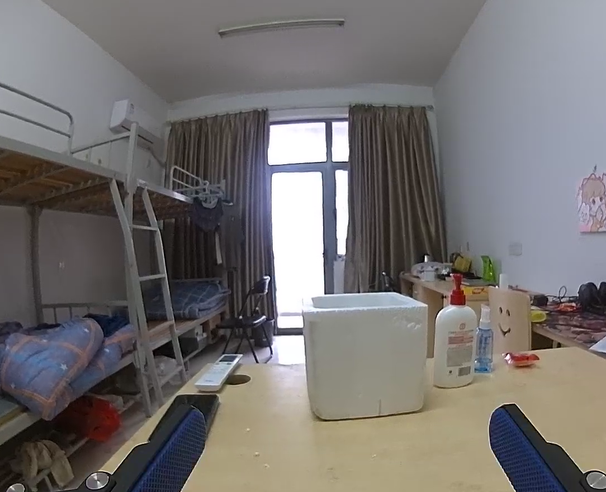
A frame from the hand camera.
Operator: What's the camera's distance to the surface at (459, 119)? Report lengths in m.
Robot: around 3.085 m
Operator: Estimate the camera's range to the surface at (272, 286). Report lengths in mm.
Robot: around 4009 mm
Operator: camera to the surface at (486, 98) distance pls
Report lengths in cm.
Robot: around 241.2 cm
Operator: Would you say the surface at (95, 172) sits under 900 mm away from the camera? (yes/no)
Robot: no
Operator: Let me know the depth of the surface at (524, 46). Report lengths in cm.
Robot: around 166.8 cm
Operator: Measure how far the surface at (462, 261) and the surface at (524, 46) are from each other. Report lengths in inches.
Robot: around 76.4 in
